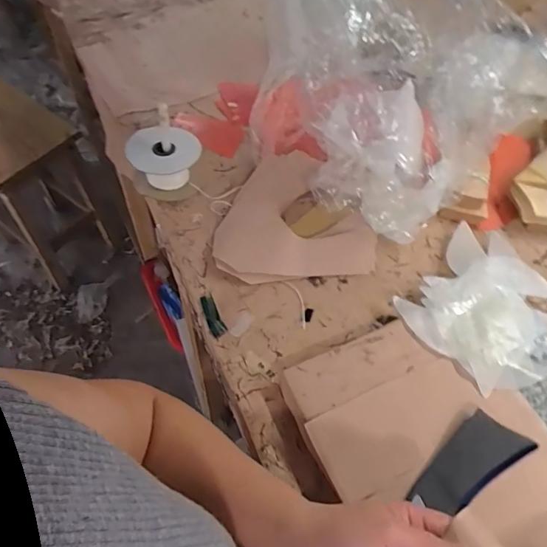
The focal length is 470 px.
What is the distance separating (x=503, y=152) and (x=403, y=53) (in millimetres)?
246

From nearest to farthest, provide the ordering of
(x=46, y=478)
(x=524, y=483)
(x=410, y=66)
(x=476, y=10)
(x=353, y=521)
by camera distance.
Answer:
(x=46, y=478) → (x=353, y=521) → (x=524, y=483) → (x=476, y=10) → (x=410, y=66)

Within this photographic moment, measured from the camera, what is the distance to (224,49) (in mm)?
892

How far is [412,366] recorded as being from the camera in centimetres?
49.2

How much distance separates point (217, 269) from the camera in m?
0.565

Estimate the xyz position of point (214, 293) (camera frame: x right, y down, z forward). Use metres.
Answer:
(-0.069, 0.024, 0.555)

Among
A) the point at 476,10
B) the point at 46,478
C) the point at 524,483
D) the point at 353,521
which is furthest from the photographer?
the point at 476,10

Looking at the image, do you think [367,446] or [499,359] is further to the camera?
[499,359]

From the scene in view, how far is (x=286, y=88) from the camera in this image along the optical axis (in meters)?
0.724

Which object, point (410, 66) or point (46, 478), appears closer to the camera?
point (46, 478)

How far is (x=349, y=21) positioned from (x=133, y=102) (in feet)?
1.147

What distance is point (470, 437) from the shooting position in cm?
44.9

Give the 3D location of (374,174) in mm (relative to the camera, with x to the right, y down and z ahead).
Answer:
(117, -113, 555)

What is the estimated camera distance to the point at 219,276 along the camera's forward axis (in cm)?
56.3

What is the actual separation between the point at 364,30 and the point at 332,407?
384 mm

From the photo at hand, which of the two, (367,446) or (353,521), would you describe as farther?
(367,446)

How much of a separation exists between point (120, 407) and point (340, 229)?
0.344 meters

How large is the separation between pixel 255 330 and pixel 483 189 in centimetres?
34.7

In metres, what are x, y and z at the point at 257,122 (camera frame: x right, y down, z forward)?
(-0.023, -0.214, 0.695)

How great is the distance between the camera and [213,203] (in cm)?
62.6

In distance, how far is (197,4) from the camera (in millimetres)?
883

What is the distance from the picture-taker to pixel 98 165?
5.566 ft

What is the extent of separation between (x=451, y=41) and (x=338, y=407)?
1.300 ft
